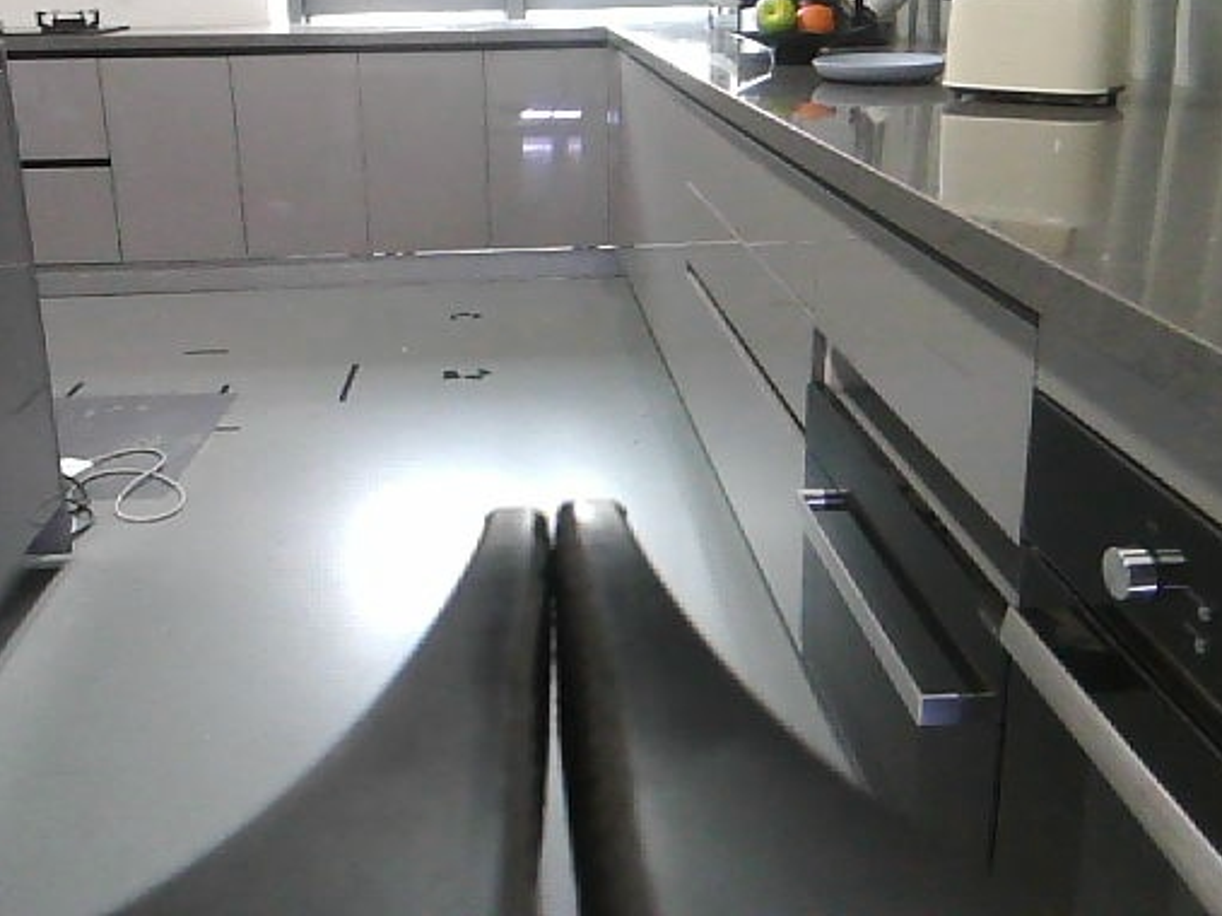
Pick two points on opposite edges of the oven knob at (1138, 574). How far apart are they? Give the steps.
True size ≈ 4.1 cm
Edges: (1102, 574), (1167, 574)
Size in pixels = 1167 - 1102 = 65 px
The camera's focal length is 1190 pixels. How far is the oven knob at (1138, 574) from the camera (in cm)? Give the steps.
Depth = focal length × true size / size in pixels = 1190 × 4.1 / 65 = 75.1 cm
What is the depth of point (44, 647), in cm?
184.2
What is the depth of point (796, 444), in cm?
160.6
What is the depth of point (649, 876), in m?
0.059
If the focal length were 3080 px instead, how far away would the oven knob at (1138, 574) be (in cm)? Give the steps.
Depth = focal length × true size / size in pixels = 3080 × 4.1 / 65 = 194.3 cm
